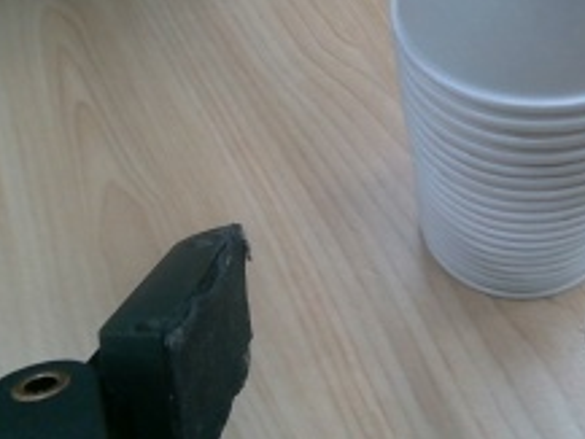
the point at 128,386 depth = 0.071 m
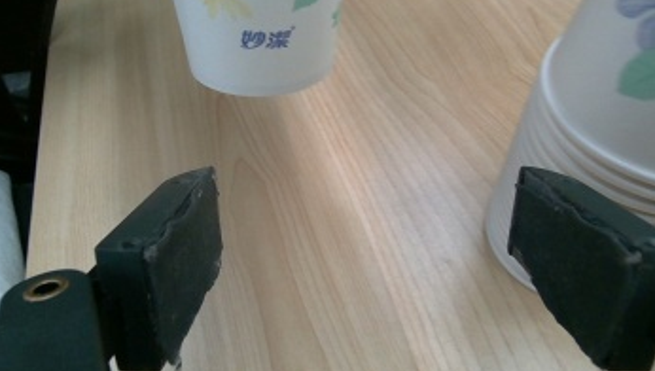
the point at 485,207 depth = 0.208 m
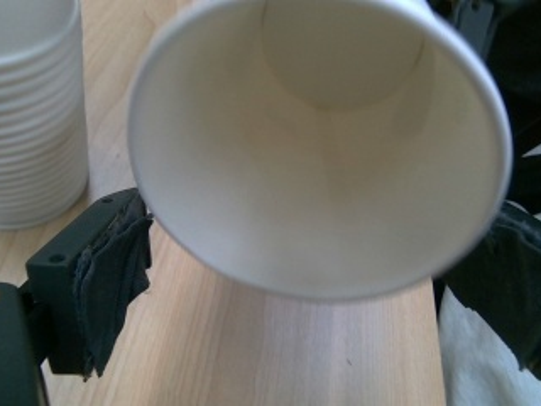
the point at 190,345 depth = 0.177 m
